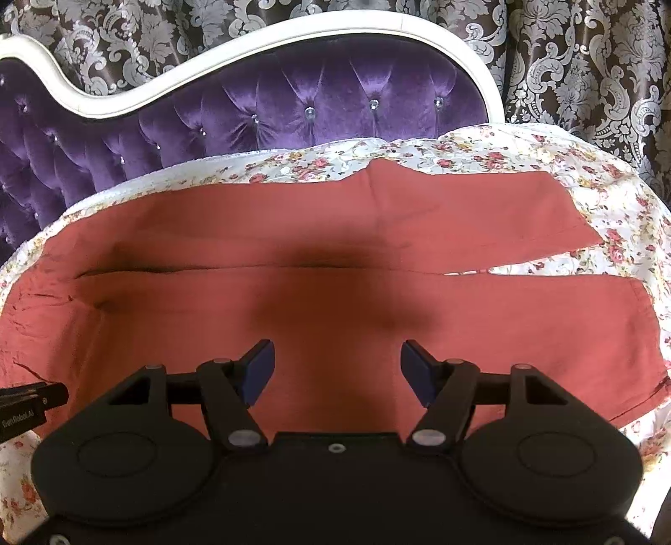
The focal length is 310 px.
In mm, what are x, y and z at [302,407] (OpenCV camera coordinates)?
(-26, 96, 210)

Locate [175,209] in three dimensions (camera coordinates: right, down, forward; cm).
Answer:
(-23.2, -9.1, 39.5)

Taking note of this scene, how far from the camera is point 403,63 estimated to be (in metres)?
0.397

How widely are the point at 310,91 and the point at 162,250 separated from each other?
326 mm

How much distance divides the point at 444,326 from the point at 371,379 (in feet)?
0.236

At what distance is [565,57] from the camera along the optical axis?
1.182ft

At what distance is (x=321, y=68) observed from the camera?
40.5cm

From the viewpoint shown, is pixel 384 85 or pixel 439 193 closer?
pixel 439 193

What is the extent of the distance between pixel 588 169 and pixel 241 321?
549 mm

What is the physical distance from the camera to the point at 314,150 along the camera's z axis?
458mm

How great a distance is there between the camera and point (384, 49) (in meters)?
0.387

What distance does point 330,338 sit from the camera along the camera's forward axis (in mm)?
243

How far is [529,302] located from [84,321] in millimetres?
473

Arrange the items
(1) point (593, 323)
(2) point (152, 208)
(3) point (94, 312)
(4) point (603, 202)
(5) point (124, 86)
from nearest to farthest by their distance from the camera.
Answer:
(1) point (593, 323) → (3) point (94, 312) → (4) point (603, 202) → (2) point (152, 208) → (5) point (124, 86)

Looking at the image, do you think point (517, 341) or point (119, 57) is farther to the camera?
point (119, 57)

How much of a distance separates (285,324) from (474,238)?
0.190 m

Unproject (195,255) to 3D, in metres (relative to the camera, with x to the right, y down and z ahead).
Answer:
(-0.141, -0.018, 0.286)

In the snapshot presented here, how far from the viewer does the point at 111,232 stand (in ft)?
1.216

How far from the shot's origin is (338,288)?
26.6 cm

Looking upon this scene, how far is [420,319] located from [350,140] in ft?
1.095

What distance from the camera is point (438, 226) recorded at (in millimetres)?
284

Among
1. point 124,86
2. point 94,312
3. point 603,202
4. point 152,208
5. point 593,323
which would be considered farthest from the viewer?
point 124,86
